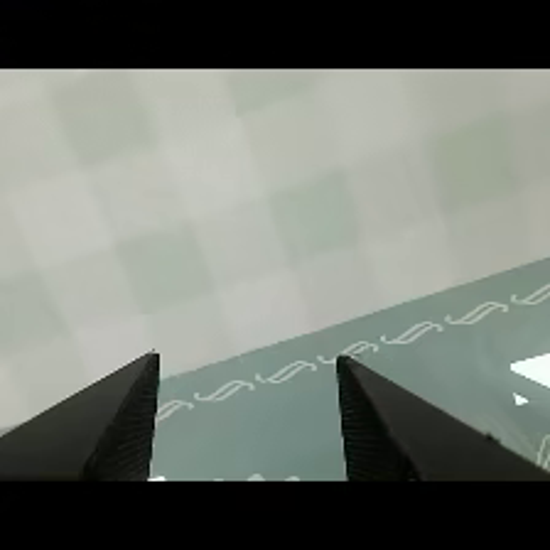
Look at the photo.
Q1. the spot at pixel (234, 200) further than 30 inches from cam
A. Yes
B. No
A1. B

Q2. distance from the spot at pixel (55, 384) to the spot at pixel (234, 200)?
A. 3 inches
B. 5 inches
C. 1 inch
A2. B

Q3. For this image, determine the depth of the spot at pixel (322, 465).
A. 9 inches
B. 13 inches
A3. B

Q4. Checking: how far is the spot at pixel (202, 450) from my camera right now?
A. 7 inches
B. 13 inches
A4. B

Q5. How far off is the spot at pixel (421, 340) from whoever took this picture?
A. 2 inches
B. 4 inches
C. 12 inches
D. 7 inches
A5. C

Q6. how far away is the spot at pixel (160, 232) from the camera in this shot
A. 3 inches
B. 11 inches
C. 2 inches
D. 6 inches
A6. B

